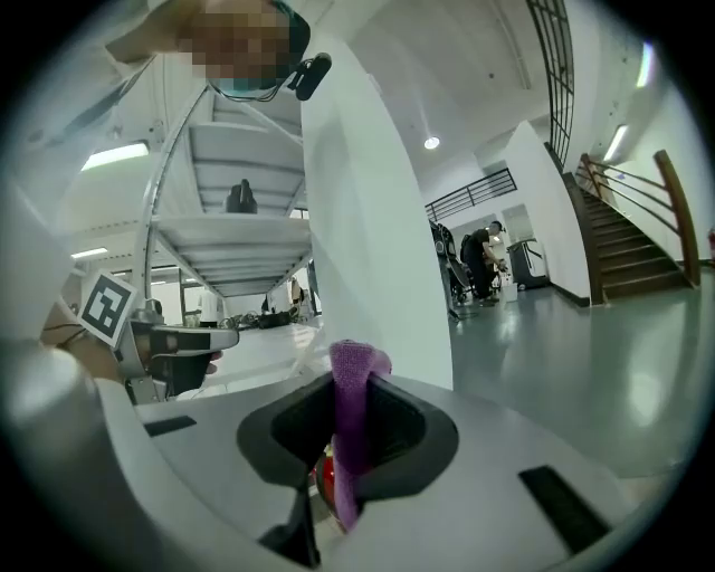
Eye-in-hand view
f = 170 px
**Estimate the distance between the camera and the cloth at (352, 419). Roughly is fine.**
Roughly 9 cm.

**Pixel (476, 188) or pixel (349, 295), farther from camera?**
Pixel (476, 188) sits farther back.

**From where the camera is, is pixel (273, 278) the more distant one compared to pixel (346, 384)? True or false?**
true

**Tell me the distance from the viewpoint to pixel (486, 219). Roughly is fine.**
That's 409 cm.

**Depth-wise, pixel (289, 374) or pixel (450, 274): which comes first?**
It looks like pixel (289, 374) is nearer.

